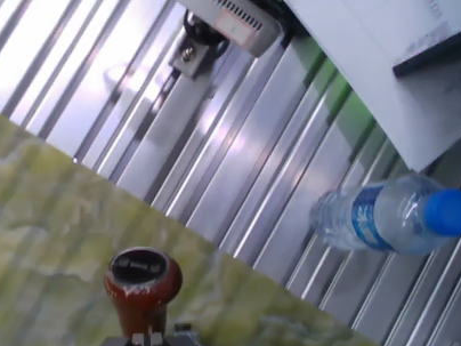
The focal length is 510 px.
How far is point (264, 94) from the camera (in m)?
0.53
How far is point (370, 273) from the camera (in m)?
0.53
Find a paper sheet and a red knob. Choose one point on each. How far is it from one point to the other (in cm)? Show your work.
Paper sheet: at (429, 106), depth ~ 48.5 cm
Red knob: at (143, 280), depth ~ 29.1 cm
Gap in the image plane ~ 29.4 cm
Depth gap = 48.5 - 29.1 = 19.4 cm
Distance = sqrt(gap in the image plane**2 + depth gap**2) = sqrt(29.4**2 + 19.4**2) = 35.2 cm
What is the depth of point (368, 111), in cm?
53.7
